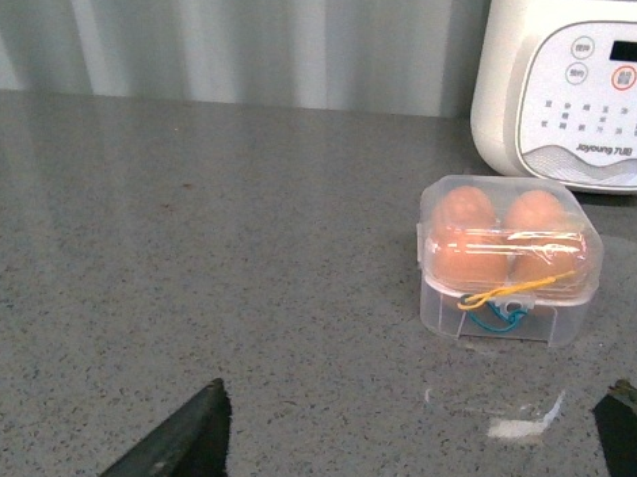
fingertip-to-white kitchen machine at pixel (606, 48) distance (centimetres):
41.9
